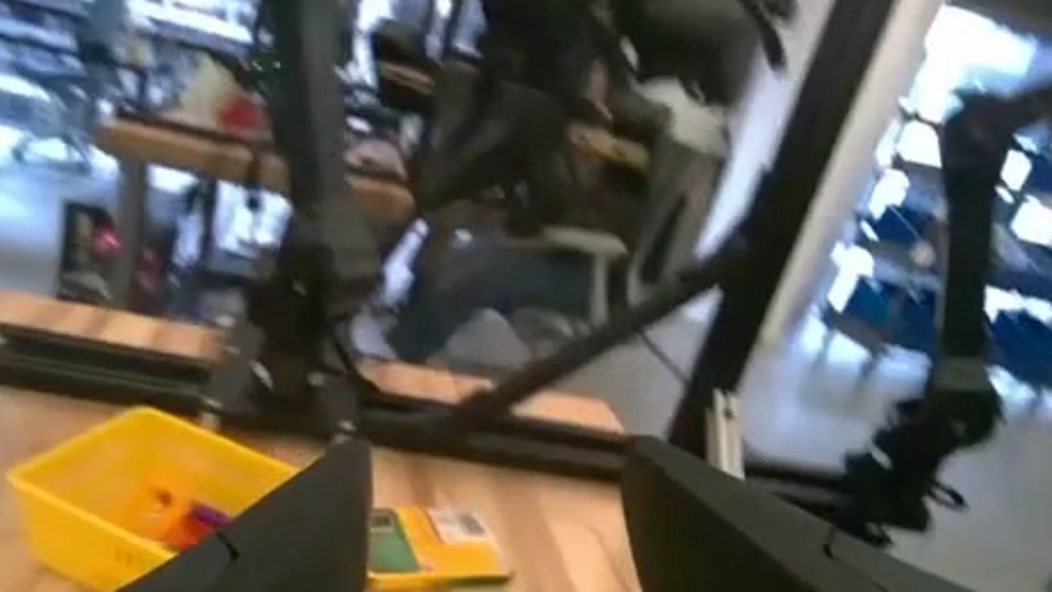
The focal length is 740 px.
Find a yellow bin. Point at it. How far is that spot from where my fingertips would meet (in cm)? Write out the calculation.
Where the fingertips would meet: at (508, 470), depth ≈ 11.0 cm
Yellow bin: at (87, 483), depth ≈ 43.4 cm
Ahead = object depth - fingertip depth = 43.4 - 11.0 = 32.4 cm
Right of the fingertips ≈ -21.8 cm
Down from the fingertips ≈ 6.5 cm
Straight-line distance = √(ahead² + right² + down²) = √(32.4² + (-21.8)² + 6.5²) = 39.6 cm
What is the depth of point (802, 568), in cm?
6.6
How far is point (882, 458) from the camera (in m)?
0.726
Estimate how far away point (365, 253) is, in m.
0.573
